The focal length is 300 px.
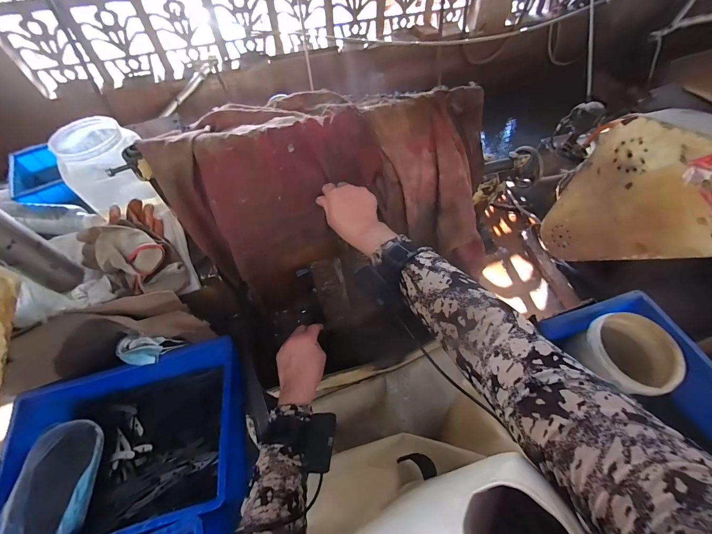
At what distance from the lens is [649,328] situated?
0.632 metres

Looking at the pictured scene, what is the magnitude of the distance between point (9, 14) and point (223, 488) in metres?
2.514

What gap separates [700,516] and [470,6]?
2.895 meters

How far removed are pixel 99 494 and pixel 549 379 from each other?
2.634 ft

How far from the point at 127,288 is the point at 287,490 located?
1.442ft

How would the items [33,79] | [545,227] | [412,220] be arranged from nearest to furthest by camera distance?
1. [412,220]
2. [545,227]
3. [33,79]

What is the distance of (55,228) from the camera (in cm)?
62.6

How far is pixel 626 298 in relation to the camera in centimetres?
71.0

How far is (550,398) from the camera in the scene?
22.5 centimetres

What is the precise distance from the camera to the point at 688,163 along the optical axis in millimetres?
911

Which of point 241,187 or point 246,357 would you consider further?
point 246,357

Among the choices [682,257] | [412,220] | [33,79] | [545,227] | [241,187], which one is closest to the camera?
[241,187]

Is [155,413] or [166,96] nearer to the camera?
[155,413]

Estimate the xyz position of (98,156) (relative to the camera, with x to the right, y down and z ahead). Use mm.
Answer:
(-497, -213, 579)

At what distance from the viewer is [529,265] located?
1701mm

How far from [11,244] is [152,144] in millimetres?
268

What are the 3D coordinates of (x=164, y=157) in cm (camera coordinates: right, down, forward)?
(-29.6, -17.0, 46.3)

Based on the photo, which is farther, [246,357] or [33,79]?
[33,79]

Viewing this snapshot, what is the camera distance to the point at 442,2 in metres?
2.093

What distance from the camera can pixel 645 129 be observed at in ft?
3.253

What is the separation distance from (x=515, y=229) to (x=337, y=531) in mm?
1773

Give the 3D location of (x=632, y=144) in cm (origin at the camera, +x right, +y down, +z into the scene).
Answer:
(96.3, -42.9, 104.5)

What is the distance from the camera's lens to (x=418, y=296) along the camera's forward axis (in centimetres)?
35.4
